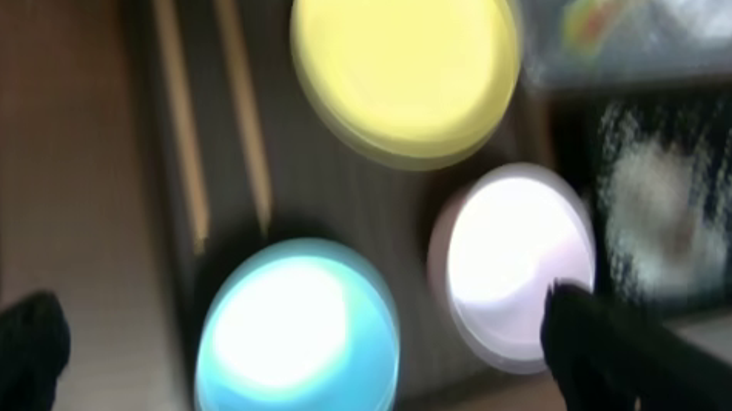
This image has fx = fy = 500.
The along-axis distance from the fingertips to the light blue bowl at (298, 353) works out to 160 mm.
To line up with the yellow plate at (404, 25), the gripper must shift right.
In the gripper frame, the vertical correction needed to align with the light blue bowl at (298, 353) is 198 mm down.
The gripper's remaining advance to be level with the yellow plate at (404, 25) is 319 mm.
